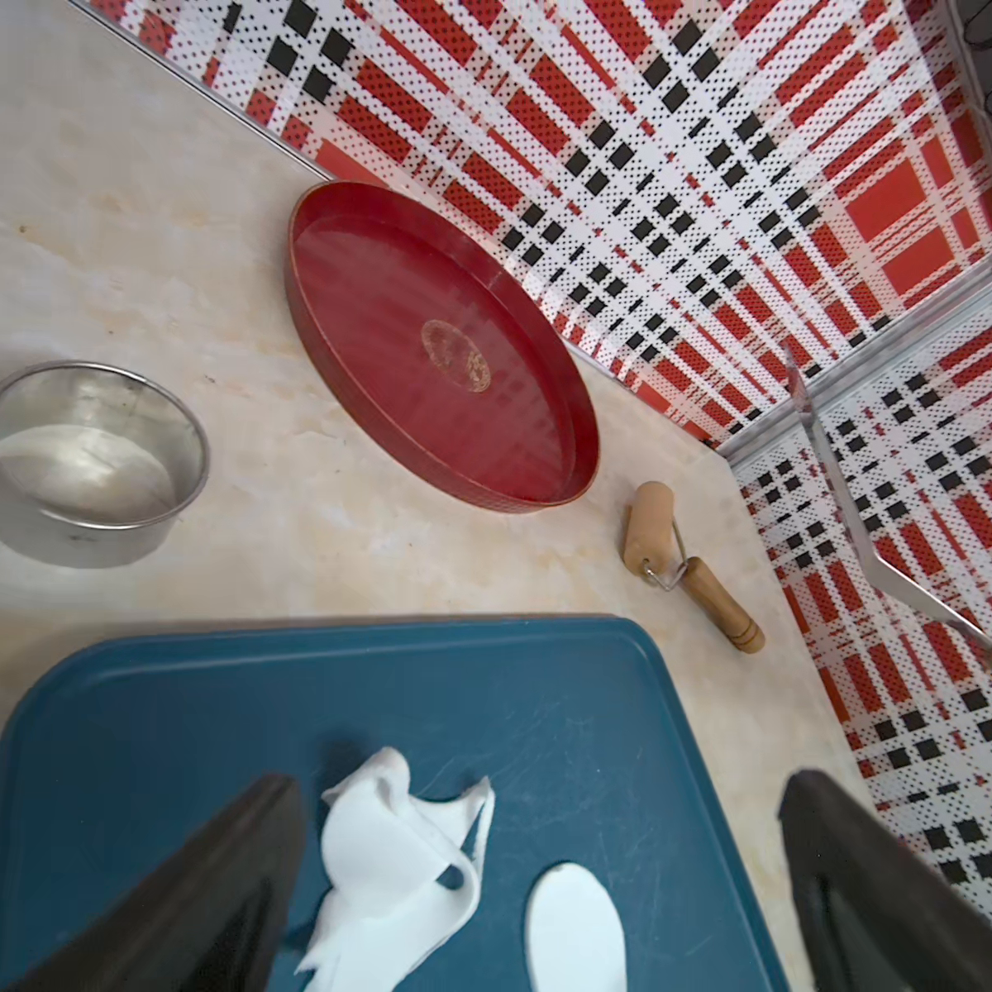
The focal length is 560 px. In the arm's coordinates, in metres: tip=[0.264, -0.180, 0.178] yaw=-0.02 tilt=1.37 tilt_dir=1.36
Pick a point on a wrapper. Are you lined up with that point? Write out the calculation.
Wrapper: at (379, 852)
Spot straight below the gripper: (190, 957)
Error right in the picture ≈ 0.053 m
Error up in the picture ≈ 0.036 m
Picture right, in the arm's axes = (cos(yaw), sin(yaw)) = (cos(-0.02), sin(-0.02)) = (1.000, -0.020)
Picture up, in the arm's axes = (-sin(yaw), cos(yaw)) = (0.020, 1.000)
Move = error right * picture right + error up * picture up = 0.053 * (1.000, -0.020) + 0.036 * (0.020, 1.000) = (0.054, 0.035) m
New position = tip + move = (0.264, -0.180) + (0.054, 0.035) = (0.318, -0.145) m
Distance to move = sqrt(0.054^2 + 0.035^2) = 0.064 m
Lined up (within 0.02 m)? 0.064 >= 0.02, so no
